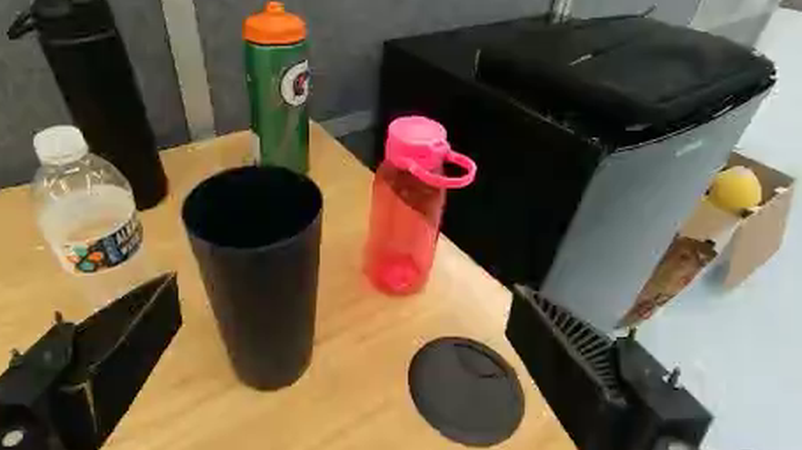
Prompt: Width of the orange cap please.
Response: 6.6 centimeters

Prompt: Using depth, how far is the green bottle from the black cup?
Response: 28.3 centimeters

